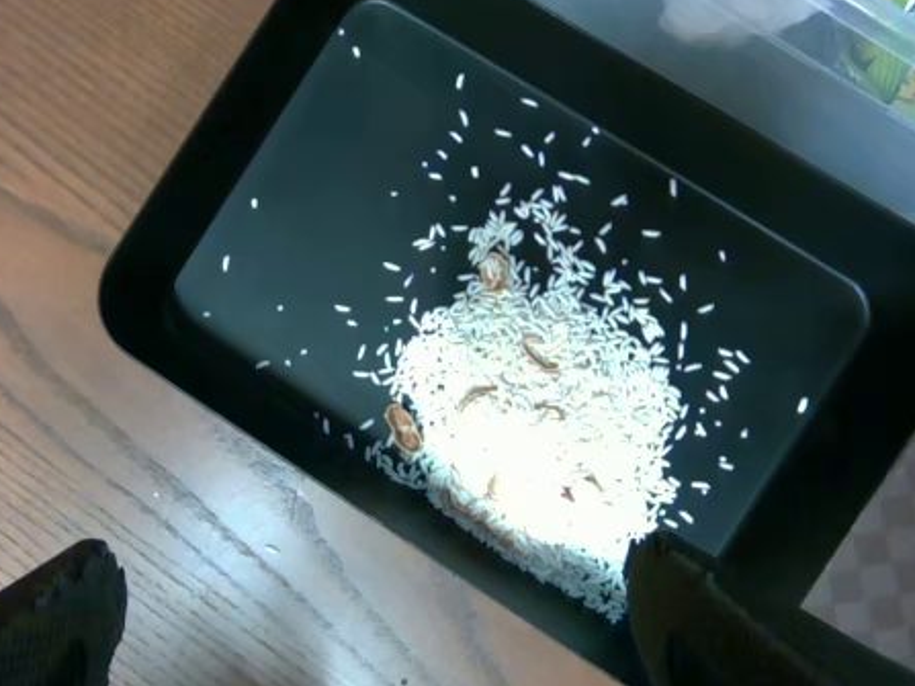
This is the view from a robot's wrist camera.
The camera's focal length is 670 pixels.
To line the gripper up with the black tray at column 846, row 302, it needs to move 0.192 m right.
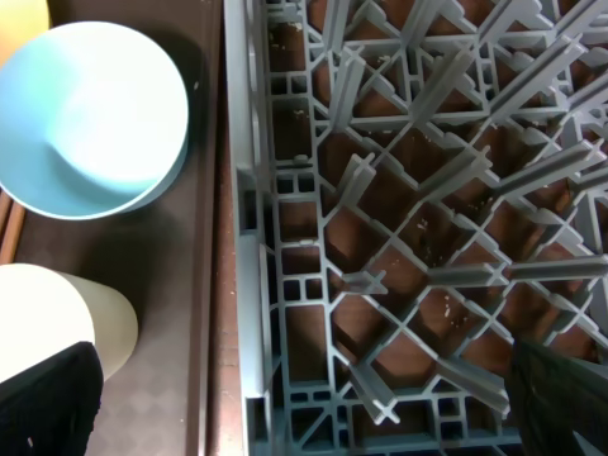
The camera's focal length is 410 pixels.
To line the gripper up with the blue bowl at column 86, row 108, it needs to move 0.140 m left.
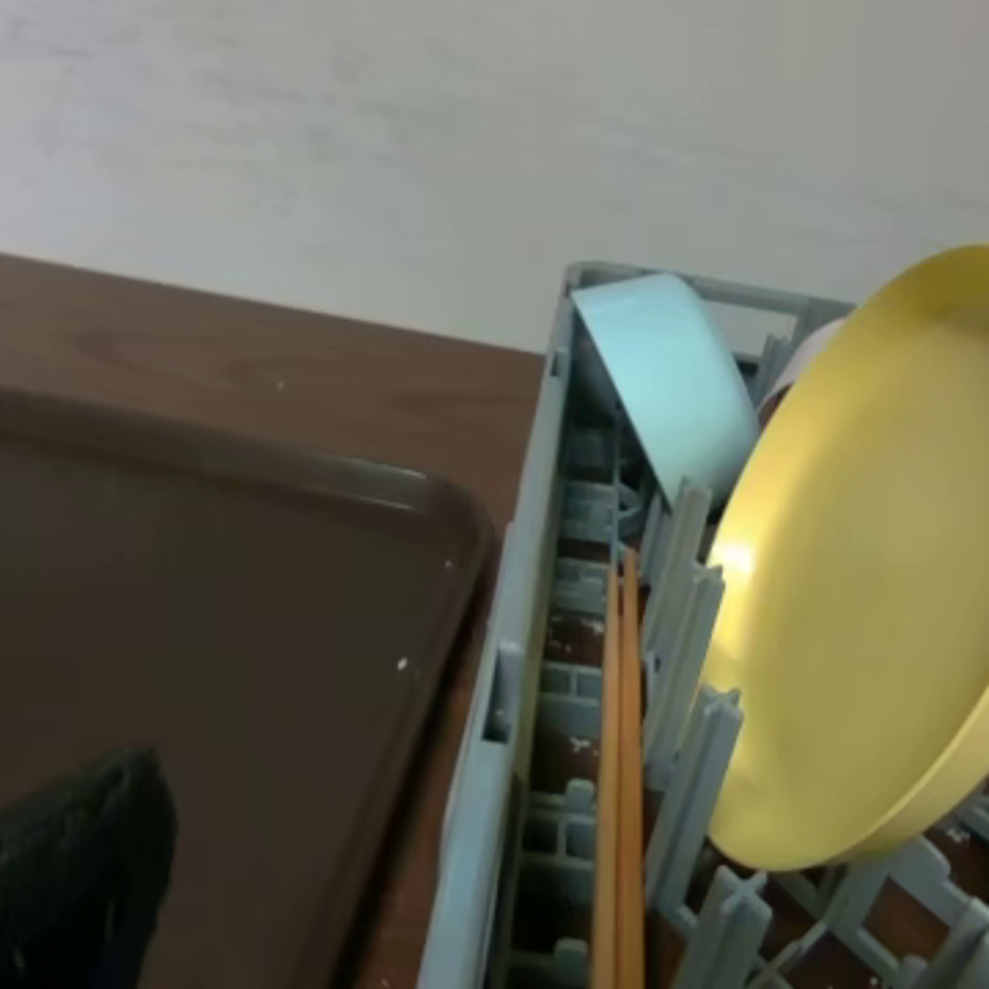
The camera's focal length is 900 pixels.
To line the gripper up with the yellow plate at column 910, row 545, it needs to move 0.092 m right.
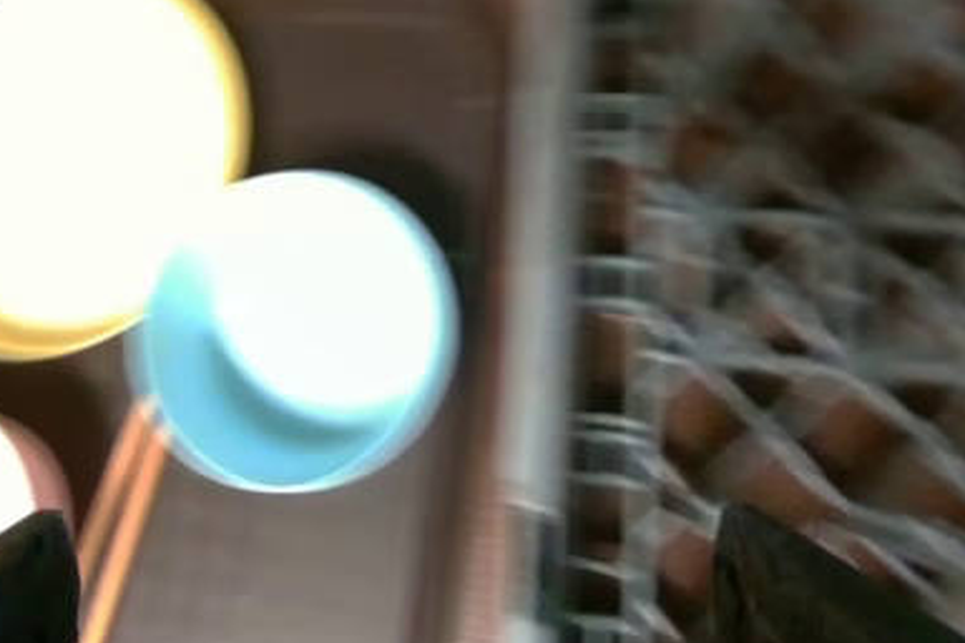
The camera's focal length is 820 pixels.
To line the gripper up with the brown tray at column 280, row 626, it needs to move 0.040 m left.
